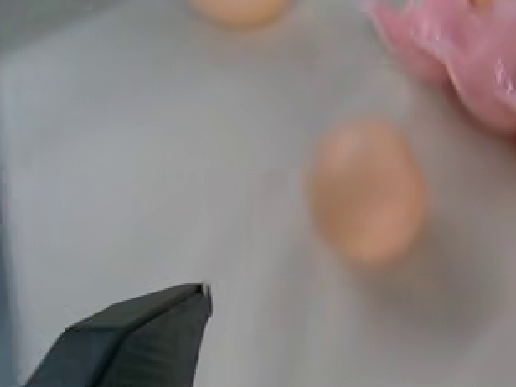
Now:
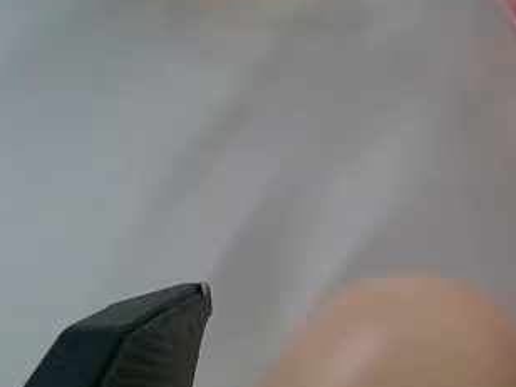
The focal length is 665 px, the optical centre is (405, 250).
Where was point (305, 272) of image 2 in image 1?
[288, 169]
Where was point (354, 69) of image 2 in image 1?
[310, 81]
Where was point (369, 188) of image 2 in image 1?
[320, 135]
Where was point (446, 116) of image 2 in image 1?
[360, 103]
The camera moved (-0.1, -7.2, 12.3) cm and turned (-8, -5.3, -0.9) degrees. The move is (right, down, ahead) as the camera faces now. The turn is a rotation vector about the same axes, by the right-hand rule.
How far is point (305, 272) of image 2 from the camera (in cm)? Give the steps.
Match in image 1: (288, 169)
Lens distortion: small
Without the rotation = (288, 169) rotated by (8, 5.3, 0.9) degrees = (350, 73)
Shift in y = 73 - 272 = -199 px
Pixels from centre = 73 - 250 = -177 px
Depth = (focal length * move down - pixels from centre * move ahead) / shift = (665 * (-7.2) - (-177) * 12.3) / (-199) = (-4788 - (-2177.1)) / (-199) = -2610.9 / (-199) = 13.1 cm
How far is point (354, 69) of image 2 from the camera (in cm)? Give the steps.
Match in image 1: (310, 81)
Lens distortion: small
Without the rotation = (310, 81) rotated by (8, 5.3, 0.9) degrees = (373, -21)
Shift in y = -21 - 69 = -90 px
Pixels from centre = -21 - 250 = -271 px
Depth = (focal length * move down - pixels from centre * move ahead) / shift = (665 * (-7.2) - (-271) * 12.3) / (-90) = (-4788 - (-3333.3)) / (-90) = -1454.7 / (-90) = 16.2 cm
